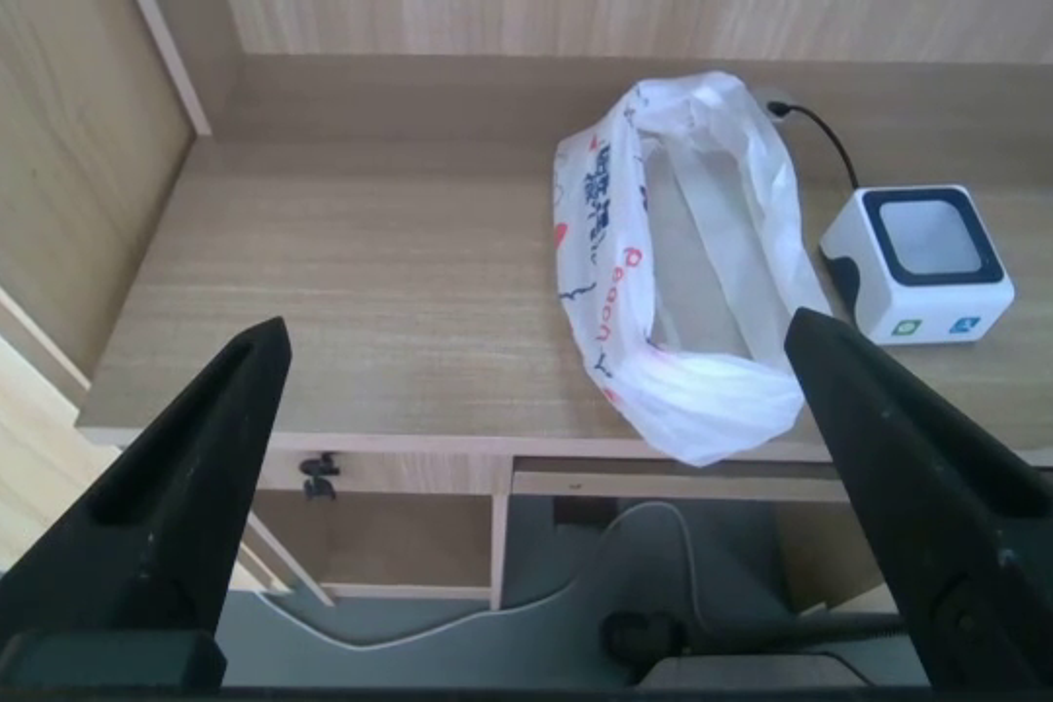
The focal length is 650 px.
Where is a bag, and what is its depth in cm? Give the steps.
Position in the image: (685, 272)
Edge pixels: (563, 302), (801, 240)
Apparent span = √((801 − 563)² + (302 − 240)²) = 246 px
True span ≈ 18.4 cm
Distance = focal length × true span / apparent span = 650 × 18.4 / 246 = 48.6 cm
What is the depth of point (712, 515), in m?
1.117
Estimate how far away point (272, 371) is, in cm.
12.2
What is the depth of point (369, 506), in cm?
101.7
